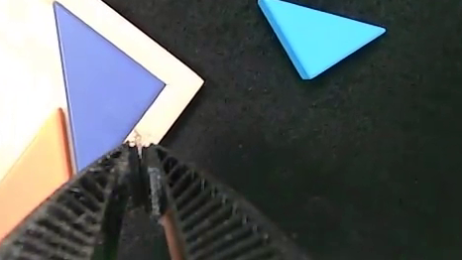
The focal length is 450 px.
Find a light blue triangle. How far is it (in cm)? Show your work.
Location: (320, 36)
Opposite edges: (305, 79), (322, 12)
Size in the image = sqrt((322 - 305)^2 + (79 - 12)^2) = 69 px
Physical size: about 2.5 cm
Depth = focal length * physical size / size in the image = 450 * 2.5 / 69 = 16.3 cm
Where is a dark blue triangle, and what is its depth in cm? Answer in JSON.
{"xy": [102, 83], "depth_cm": 15.4}
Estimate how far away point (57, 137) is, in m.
0.151
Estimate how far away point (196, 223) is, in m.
0.100
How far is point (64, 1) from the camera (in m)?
0.153
